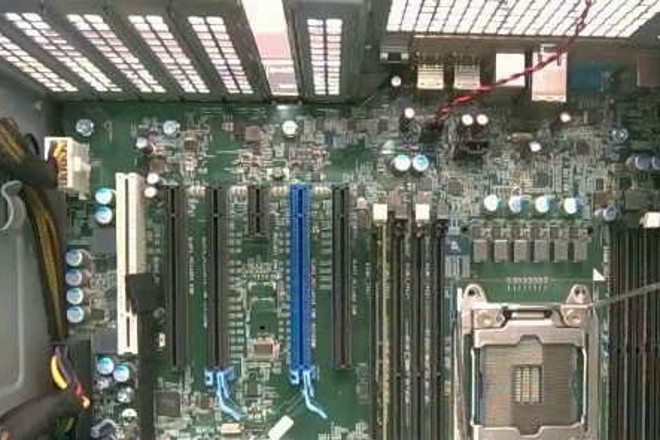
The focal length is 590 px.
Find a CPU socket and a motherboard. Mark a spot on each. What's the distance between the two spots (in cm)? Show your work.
CPU socket: pixel (523, 357), depth ≈ 30.2 cm
Motherboard: pixel (385, 272), depth ≈ 29.6 cm
Offset across the image ≈ 8.3 cm
Depth offset = 30.2 − 29.6 = 0.6 cm
Straight-line distance = √(offset across the image² + depth offset²) = √(8.3² + 0.6²) = 8.3 cm
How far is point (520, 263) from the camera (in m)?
0.30
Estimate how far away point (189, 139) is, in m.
0.29
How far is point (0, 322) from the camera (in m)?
0.24
